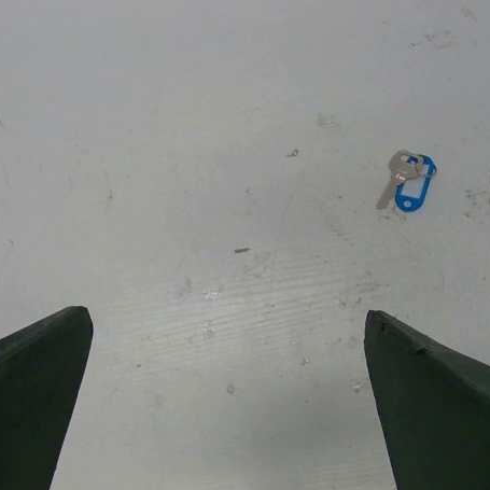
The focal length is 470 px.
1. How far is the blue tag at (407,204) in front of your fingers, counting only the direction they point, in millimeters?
192
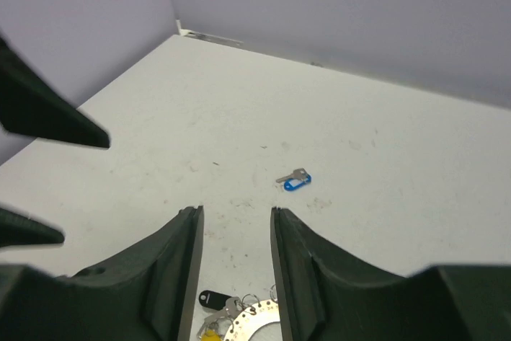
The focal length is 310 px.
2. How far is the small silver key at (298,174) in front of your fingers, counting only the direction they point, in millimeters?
253
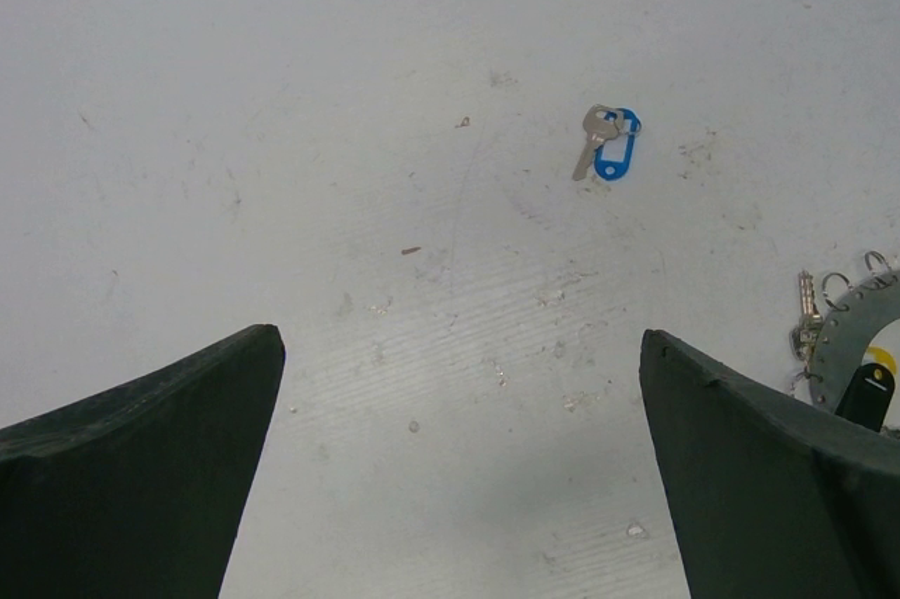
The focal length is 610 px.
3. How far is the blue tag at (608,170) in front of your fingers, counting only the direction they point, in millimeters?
215
